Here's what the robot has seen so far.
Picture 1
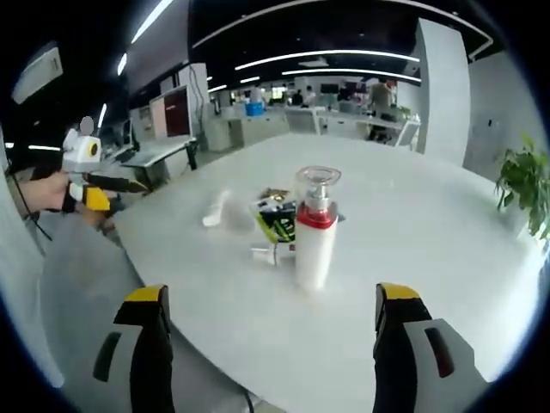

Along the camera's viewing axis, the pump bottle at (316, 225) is 169 mm out.
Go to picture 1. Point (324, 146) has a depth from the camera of 864 mm.
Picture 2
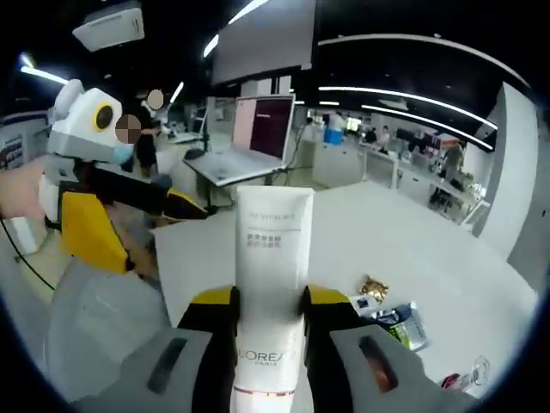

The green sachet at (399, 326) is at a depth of 221 mm.
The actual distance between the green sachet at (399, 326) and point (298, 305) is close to 300 mm.
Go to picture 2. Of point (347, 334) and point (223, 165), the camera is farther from point (223, 165).
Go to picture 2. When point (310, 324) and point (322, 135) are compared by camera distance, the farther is point (322, 135).
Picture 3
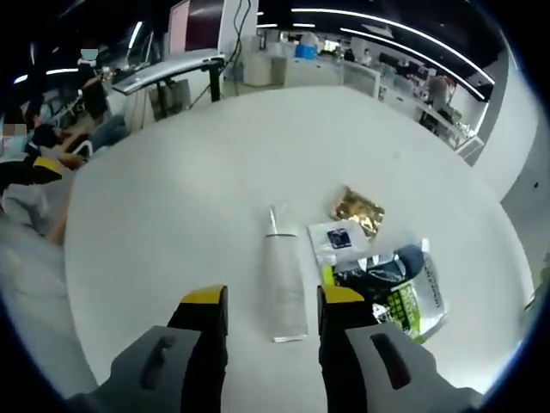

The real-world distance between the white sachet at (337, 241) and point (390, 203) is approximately 119 mm.
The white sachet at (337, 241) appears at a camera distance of 176 mm.
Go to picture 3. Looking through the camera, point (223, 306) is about 81 mm away.
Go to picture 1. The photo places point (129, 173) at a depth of 1473 mm.
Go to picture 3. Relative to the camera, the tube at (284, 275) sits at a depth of 133 mm.
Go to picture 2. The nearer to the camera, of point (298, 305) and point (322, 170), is point (298, 305).
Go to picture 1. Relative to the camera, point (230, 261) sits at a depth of 297 mm.
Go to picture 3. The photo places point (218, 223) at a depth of 184 mm.
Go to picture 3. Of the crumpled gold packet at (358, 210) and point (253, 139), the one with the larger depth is point (253, 139).
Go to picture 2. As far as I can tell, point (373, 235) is 506 mm from the camera.
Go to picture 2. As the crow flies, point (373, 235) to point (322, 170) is 2617 mm.
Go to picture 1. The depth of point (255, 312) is 215 mm.
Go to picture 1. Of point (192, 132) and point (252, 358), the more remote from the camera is point (192, 132).
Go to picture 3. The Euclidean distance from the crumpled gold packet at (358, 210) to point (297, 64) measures 2791 mm.
